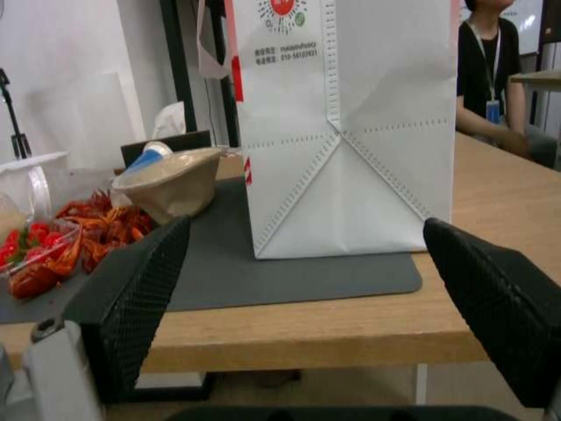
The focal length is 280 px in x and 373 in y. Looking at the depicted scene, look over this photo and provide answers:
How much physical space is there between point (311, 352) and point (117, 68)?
88.4 cm

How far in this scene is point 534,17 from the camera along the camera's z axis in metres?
2.086

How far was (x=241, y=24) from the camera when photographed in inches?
9.59

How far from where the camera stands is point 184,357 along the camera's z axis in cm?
21.1

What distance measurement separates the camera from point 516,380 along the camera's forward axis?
75mm

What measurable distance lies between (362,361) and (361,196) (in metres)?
0.114

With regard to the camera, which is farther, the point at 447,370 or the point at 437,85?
the point at 447,370

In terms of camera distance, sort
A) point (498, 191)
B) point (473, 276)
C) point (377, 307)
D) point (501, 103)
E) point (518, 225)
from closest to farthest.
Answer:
point (473, 276)
point (377, 307)
point (518, 225)
point (498, 191)
point (501, 103)

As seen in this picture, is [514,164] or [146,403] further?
[146,403]

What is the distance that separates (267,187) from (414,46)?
0.152 metres

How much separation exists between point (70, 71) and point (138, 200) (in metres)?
0.684

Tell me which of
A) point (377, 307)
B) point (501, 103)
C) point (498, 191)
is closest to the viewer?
point (377, 307)

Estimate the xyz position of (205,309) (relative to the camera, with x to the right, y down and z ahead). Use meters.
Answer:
(-0.066, 0.063, 0.244)

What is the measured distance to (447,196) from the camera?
0.241 meters

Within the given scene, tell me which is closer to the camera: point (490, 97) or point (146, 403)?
point (146, 403)

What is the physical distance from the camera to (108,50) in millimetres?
802

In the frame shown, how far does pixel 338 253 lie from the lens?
276mm

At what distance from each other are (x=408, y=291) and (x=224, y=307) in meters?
0.148

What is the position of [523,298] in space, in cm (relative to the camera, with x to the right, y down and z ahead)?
(6.3, 1.7, 7.3)

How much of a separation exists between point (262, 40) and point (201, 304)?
18.1cm

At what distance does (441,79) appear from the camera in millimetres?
221

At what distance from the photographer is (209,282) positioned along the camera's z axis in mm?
279

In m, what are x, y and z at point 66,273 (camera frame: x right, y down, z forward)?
(-0.259, 0.056, 0.336)
